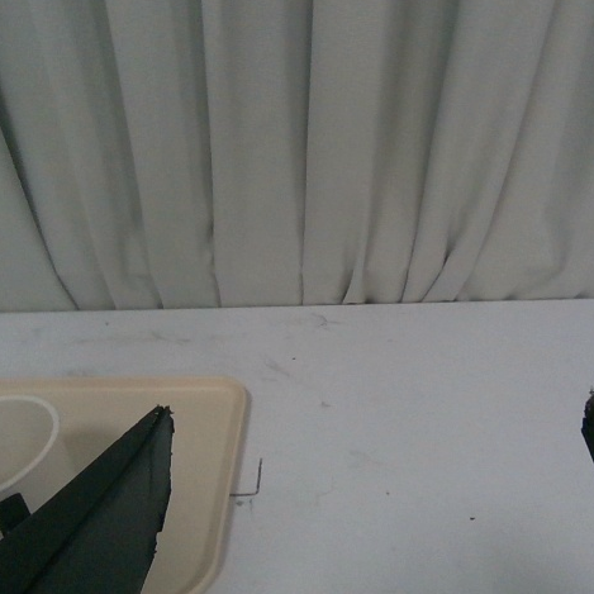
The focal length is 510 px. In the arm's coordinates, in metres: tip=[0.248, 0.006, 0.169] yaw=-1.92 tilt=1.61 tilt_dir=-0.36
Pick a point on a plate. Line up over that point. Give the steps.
Plate: at (217, 481)
Spot straight below the gripper: below the image
Gap right in the image ≈ -0.091 m
Gap up in the image ≈ 0.204 m
Image right, in the arm's axes = (cos(yaw), sin(yaw)) = (cos(-1.92), sin(-1.92)) = (-0.342, -0.940)
Image up, in the arm's axes = (-sin(yaw), cos(yaw)) = (0.940, -0.342)
Move = gap right × image right + gap up × image up = -0.091 × (-0.342, -0.940) + 0.204 × (0.940, -0.342) = (0.223, 0.016) m
New position = tip + move = (0.248, 0.006) + (0.223, 0.016) = (0.471, 0.022) m
Length of the move = √(0.223² + 0.016²) = 0.224 m
Lined up before moving (within 0.02 m)? 0.224 ≥ 0.02, so no
